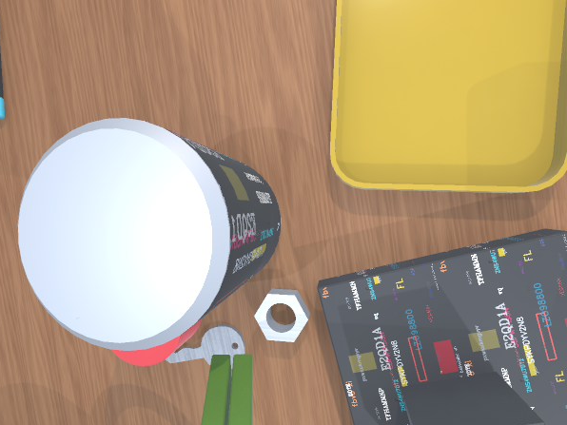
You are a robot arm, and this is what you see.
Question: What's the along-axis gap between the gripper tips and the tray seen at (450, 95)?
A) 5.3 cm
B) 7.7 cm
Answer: B) 7.7 cm

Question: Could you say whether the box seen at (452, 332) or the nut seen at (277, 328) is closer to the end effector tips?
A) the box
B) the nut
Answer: B) the nut

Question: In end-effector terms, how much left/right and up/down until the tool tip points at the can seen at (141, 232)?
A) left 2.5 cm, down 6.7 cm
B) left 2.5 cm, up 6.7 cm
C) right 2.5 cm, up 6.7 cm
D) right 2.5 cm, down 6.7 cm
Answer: B) left 2.5 cm, up 6.7 cm

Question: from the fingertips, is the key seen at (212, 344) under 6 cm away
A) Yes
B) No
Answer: B) No

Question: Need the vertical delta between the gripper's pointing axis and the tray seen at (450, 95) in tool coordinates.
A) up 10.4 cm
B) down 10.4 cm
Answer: A) up 10.4 cm

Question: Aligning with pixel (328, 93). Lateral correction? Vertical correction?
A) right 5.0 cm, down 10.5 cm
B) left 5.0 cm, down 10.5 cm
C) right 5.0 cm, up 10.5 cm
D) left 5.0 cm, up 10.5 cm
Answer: C) right 5.0 cm, up 10.5 cm

